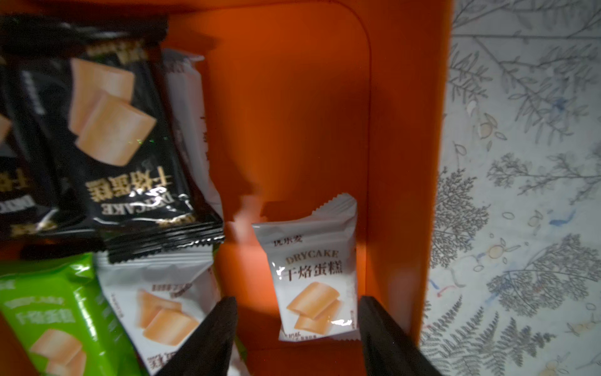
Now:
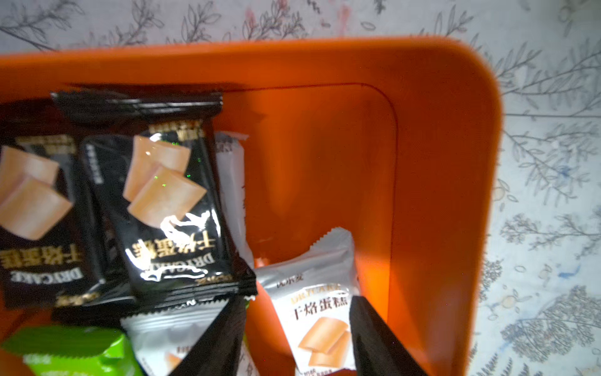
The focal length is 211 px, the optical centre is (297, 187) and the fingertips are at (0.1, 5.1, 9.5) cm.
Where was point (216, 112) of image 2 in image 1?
[161, 35]
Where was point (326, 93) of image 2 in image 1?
[288, 12]
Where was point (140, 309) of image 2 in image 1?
[105, 246]
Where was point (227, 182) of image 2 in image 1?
[181, 109]
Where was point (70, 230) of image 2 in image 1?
[15, 154]
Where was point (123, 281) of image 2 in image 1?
[80, 214]
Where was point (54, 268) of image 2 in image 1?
[5, 195]
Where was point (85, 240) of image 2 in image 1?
[33, 168]
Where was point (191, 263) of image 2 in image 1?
[150, 202]
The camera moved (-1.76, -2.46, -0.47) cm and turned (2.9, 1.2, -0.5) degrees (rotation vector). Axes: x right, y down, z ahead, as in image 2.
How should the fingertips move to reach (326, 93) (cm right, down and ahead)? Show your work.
Same point in image 1: (288, 12)
Lens distortion: small
Without the rotation = (288, 12) rotated by (-2.9, -1.2, 0.5) degrees = (285, 29)
Shift in y = 29 − 93 = -64 px
Pixels from centre = 29 − 187 = -158 px
Depth = (focal length × move down − pixels from centre × move ahead) / shift = (211 × (-2.46) − (-158) × (-0.47)) / (-64) = (-519.06 − 74.26) / (-64) = -593.32 / (-64) = 9.3 cm
Right of the camera ≈ 1.3 cm
Down from the camera ≈ -3.9 cm
Offset = (right, down, depth) − fingertips = (1.3, -3.9, 9.3) − (0.1, 5.1, 9.5) = (1.2, -9.0, -0.2) cm
Is that point where the fingertips would close? no
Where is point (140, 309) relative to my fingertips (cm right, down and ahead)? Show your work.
Same point in image 1: (105, 246)
Lens distortion: small, but non-square pixels can throw off triangulation
Depth ≈ 9.3 cm
Right of the camera ≈ -6.9 cm
Down from the camera ≈ 5.0 cm
Offset = (right, down, depth) − fingertips = (-6.9, 5.0, 9.3) − (0.1, 5.1, 9.5) = (-7.0, -0.1, -0.2) cm
Is that point where the fingertips would close? no
